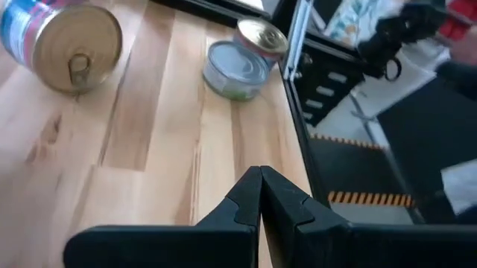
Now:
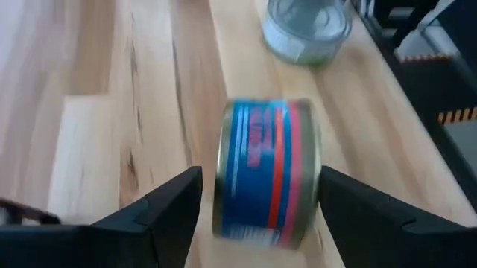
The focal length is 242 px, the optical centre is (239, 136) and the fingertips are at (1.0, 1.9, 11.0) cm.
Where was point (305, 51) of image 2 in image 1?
[228, 86]
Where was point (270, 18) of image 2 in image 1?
[208, 58]
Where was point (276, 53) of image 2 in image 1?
[207, 82]
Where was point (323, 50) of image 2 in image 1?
[241, 89]
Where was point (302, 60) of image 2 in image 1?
[225, 92]
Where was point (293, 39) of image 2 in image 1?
[220, 74]
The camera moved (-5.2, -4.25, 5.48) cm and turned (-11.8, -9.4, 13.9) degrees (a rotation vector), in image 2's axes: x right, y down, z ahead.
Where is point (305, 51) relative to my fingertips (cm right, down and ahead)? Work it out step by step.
Same point in image 1: (228, 86)
Lens distortion: small
Corrected for the turn = (228, 86) rotated by (11.8, 9.4, -13.9) degrees = (249, 31)
Disparity in x = 249 − 305 = -56 px
Pixels from centre = 249 − 239 = 10 px
Depth = (focal length × move right − pixels from centre × move ahead) ÷ disparity = (242 × (-5.2) − 10 × 5.48) ÷ (-56) = (-1258.4 − 54.8) ÷ (-56) = -1313.2 ÷ (-56) = 23.4 cm
Right of the camera = (x − centre x) × depth ÷ focal length = (305 − 239) × 23.4 ÷ 242 = 6.4 cm
Down from the camera = (y − centre y) × depth ÷ focal length = (51 − 136) × 23.4 ÷ 242 = -8.2 cm
From the fingertips = (right, down, depth) − fingertips = (6.4, -8.2, 23.4) − (1.0, 1.9, 11.0) = (5.4, -10.1, 12.4) cm
Between the fingers? no
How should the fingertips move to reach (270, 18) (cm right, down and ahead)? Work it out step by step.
Same point in image 1: (208, 58)
Lens distortion: small
Corrected for the turn = (208, 58) rotated by (11.8, 9.4, -13.9) degrees = (221, 6)
Disparity in x = 221 − 270 = -49 px
Pixels from centre = 221 − 239 = -18 px
Depth = (focal length × move right − pixels from centre × move ahead) ÷ disparity = (242 × (-5.2) − (-18) × 5.48) ÷ (-49) = (-1258.4 − (-98.64)) ÷ (-49) = -1159.76 ÷ (-49) = 23.7 cm
Right of the camera = (x − centre x) × depth ÷ focal length = (270 − 239) × 23.7 ÷ 242 = 3.0 cm
Down from the camera = (y − centre y) × depth ÷ focal length = (18 − 136) × 23.7 ÷ 242 = -11.6 cm
From the fingertips = (right, down, depth) − fingertips = (3.0, -11.6, 23.7) − (1.0, 1.9, 11.0) = (2.0, -13.5, 12.7) cm
Between the fingers? no
